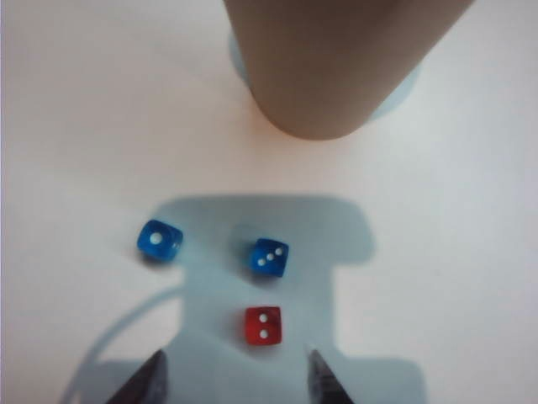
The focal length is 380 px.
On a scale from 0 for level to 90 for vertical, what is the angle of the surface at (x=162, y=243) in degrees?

14°

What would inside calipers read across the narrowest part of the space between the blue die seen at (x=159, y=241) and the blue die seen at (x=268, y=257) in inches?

1 in

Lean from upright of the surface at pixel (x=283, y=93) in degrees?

8°

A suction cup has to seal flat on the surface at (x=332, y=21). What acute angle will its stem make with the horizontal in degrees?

10°

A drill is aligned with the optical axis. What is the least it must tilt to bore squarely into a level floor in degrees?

14°

